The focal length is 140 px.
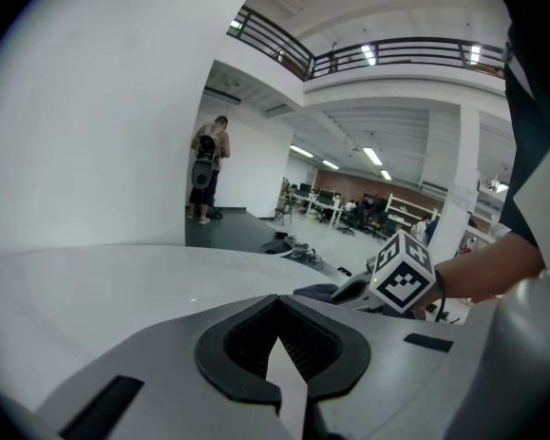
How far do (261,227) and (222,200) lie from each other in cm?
120.0

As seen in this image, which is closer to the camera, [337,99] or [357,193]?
[337,99]

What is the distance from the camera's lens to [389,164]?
4200 mm

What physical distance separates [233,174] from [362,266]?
3520mm

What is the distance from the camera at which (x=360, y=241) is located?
403.6cm

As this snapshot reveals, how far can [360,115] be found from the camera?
7.446 ft

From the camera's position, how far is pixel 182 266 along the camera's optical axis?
11.78 inches

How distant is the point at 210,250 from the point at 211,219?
2.605 m

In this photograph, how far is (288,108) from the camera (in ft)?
8.590

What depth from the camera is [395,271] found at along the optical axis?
5.30 inches

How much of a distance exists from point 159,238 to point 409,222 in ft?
22.445

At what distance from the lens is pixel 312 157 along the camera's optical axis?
516.4 cm

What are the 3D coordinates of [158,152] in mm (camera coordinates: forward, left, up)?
(297, 303, 178)

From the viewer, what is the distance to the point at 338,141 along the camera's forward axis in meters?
3.848

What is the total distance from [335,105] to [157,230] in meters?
2.757

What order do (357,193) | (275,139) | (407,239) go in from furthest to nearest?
(357,193) → (275,139) → (407,239)

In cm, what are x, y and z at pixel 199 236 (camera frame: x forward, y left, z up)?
(205.0, 114.8, -24.1)

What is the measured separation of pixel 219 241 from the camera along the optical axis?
2047 millimetres

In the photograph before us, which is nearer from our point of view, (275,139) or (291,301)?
(291,301)

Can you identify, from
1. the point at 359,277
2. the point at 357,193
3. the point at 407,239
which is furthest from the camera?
the point at 357,193

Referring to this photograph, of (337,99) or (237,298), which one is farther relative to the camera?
(337,99)

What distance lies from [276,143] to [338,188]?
3352 millimetres

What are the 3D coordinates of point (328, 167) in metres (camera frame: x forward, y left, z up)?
(5.737, -2.246, 2.234)
